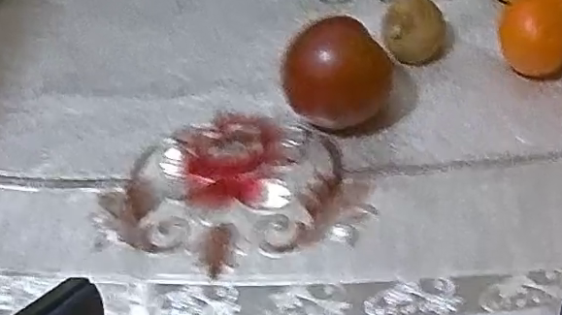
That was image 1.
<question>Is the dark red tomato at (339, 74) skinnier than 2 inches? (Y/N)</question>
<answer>Y</answer>
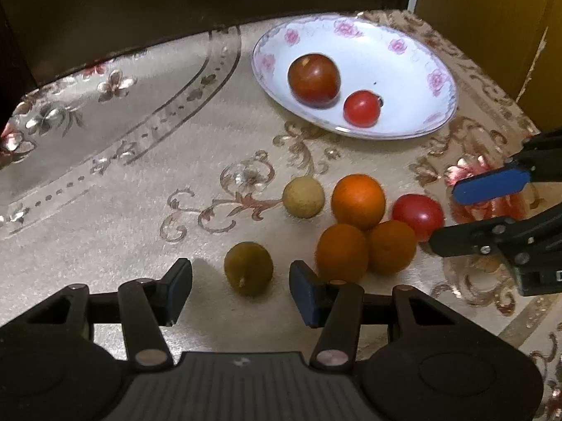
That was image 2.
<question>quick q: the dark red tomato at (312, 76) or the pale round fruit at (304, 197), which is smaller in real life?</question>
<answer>The pale round fruit</answer>
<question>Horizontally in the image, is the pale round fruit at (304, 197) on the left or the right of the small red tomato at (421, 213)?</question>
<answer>Left</answer>
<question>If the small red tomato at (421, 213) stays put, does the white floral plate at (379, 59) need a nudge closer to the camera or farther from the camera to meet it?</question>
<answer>Closer</answer>
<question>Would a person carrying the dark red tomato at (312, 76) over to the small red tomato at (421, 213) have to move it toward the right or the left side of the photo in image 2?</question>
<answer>Right</answer>
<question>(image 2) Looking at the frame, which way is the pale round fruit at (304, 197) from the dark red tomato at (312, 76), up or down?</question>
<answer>Down</answer>
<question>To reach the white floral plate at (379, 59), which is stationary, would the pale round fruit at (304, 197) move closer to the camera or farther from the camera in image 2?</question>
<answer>Farther</answer>
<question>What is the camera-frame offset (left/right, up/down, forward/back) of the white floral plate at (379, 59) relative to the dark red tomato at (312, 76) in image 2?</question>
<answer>Right: 3.4 inches, up: 2.0 inches, forward: 2.3 inches</answer>
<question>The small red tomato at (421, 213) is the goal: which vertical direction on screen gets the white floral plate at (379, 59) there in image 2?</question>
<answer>Down</answer>
